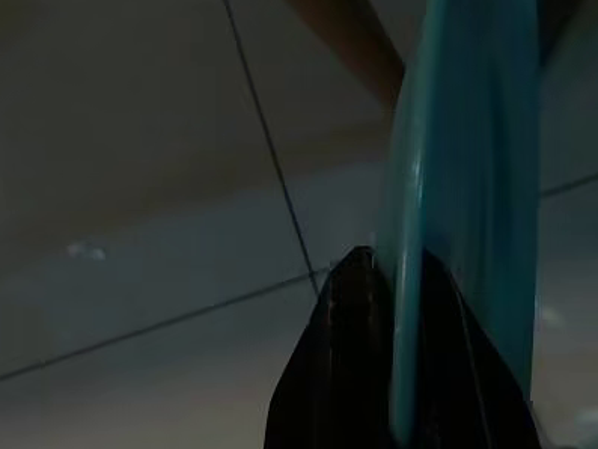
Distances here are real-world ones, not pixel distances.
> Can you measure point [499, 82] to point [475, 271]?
Looks like 5.7 centimeters.
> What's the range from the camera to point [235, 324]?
Looks like 70.8 centimeters.
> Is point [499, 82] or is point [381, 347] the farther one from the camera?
Point [499, 82] is further.
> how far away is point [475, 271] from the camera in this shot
Roughly 18.1 centimeters.
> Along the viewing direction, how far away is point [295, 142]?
The depth is 69.3 centimeters.
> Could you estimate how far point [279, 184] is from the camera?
I'd say 69.6 centimeters.
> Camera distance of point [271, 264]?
69.3 centimeters or so.
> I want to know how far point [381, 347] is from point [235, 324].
It comes to 64.3 centimeters.
